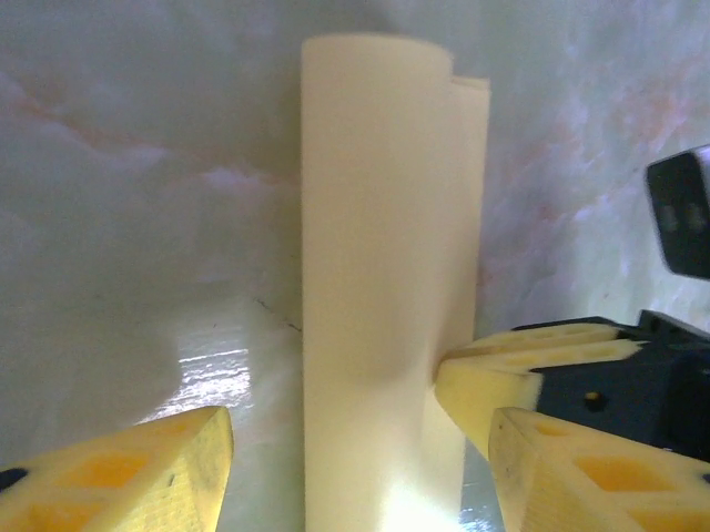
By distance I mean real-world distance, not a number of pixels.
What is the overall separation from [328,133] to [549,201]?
12.1 centimetres

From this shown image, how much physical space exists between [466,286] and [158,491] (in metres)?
0.127

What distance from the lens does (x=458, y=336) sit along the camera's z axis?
0.168 m

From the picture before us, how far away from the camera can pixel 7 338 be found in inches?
3.14

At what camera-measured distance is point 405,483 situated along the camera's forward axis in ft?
0.518

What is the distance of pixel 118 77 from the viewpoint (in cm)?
8.2

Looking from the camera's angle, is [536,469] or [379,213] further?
[379,213]

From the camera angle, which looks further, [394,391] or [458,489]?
[458,489]

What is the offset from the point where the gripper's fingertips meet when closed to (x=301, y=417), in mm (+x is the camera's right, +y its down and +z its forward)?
(-17, 15, 32)

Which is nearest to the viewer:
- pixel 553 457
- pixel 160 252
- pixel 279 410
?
pixel 553 457

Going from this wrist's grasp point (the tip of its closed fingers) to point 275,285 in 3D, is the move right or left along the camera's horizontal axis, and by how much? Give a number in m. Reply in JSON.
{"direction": "left", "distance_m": 0.022}

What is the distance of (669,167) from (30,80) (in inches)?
7.15

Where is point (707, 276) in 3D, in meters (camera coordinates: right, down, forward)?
(0.119, 0.004, 0.146)

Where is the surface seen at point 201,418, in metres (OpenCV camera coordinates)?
(-0.029, 0.029, 0.083)

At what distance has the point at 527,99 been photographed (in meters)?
0.164

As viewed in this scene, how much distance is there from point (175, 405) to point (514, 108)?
0.487 ft

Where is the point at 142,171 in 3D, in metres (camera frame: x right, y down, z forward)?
(-0.043, -0.019, 0.088)

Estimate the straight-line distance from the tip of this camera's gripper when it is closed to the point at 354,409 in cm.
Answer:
4.3

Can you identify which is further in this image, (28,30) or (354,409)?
(354,409)

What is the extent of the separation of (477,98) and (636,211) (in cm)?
16.6

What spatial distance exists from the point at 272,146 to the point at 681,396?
0.431 ft

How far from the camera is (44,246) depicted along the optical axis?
0.080 meters

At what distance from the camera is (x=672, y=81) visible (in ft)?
0.815

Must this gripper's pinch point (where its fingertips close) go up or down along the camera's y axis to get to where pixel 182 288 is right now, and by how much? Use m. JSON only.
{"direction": "up", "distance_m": 0.025}

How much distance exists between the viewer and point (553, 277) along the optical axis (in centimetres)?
20.7

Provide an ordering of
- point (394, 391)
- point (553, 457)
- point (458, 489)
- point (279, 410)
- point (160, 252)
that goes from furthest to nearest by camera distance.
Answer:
point (458, 489) → point (394, 391) → point (279, 410) → point (160, 252) → point (553, 457)

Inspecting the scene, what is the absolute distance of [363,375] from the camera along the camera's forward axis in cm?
13.4
